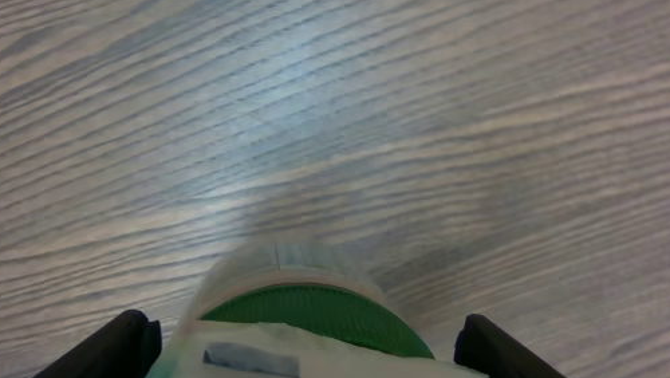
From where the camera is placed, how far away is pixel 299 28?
256 mm

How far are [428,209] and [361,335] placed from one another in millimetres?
199

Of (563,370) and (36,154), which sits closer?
(36,154)

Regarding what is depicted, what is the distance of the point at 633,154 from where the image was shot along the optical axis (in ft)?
0.93

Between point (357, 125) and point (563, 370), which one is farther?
point (563, 370)

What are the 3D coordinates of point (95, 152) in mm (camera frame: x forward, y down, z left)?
(248, -22, 142)

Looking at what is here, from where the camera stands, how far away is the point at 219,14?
0.25m

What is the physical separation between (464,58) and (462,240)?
4.36 inches

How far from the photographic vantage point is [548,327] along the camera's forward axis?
0.935 feet

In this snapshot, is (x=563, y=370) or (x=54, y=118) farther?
(x=563, y=370)

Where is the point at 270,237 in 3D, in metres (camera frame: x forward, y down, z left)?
(0.262, 0.030, 0.040)

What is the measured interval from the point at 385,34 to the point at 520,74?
0.283 ft

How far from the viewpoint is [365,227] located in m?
0.27

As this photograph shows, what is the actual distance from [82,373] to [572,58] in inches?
11.79

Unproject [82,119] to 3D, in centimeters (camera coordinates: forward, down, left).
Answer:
(24.6, -4.1, 14.9)

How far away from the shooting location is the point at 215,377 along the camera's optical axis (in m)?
0.06

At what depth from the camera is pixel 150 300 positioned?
0.26m

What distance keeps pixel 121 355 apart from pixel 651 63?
32.8 centimetres

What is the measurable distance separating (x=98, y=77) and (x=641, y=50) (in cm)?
32.9

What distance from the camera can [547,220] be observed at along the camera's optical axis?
0.918 ft

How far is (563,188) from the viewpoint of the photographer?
27.9 cm
